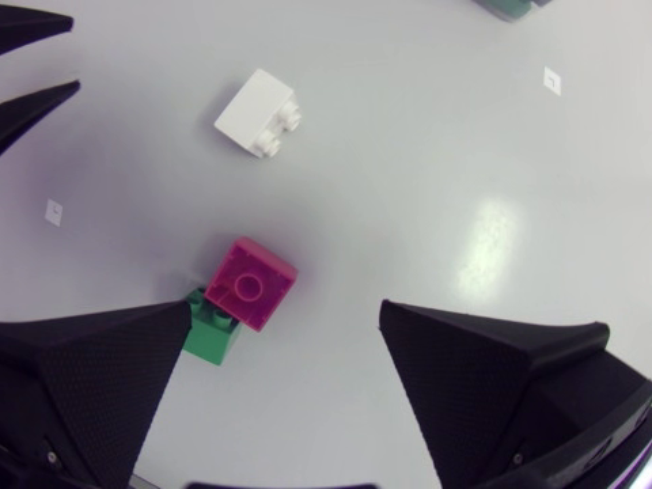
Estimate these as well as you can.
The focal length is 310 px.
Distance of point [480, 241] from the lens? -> 0.155 m.
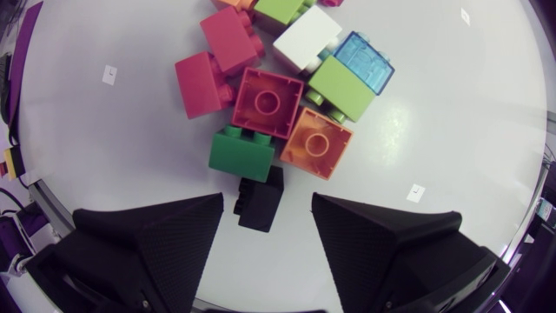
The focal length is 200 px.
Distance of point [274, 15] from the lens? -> 0.081 m.
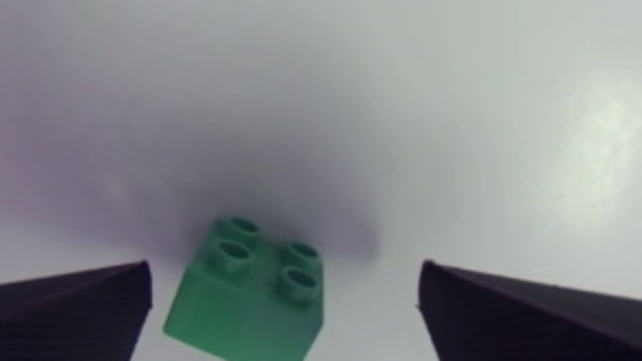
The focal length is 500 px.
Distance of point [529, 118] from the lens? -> 0.122 m.
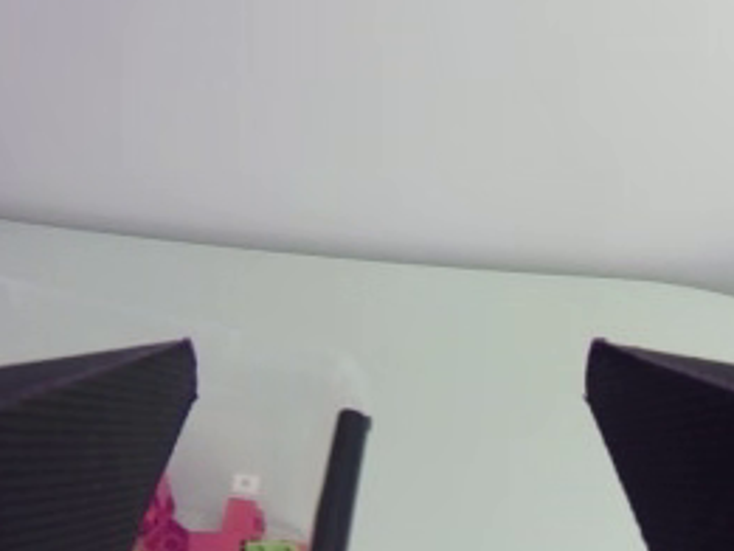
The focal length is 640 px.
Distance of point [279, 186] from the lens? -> 0.616 m.
